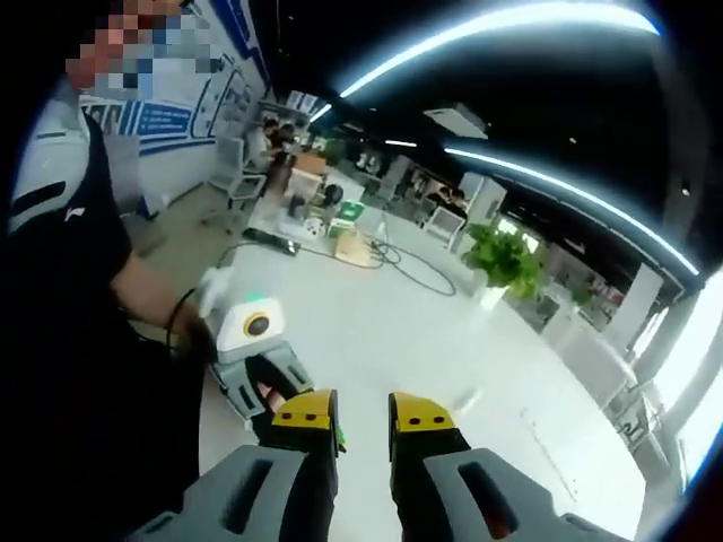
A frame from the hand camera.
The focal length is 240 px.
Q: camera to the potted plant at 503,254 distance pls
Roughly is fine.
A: Roughly 0.7 m
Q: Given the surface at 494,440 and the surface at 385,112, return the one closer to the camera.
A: The surface at 494,440
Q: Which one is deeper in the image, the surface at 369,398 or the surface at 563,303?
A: The surface at 563,303
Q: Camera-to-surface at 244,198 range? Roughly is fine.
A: Roughly 2.2 m
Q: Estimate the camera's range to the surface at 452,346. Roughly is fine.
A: Roughly 0.5 m
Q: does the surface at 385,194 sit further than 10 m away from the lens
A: No
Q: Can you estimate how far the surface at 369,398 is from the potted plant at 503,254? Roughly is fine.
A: Roughly 0.7 m
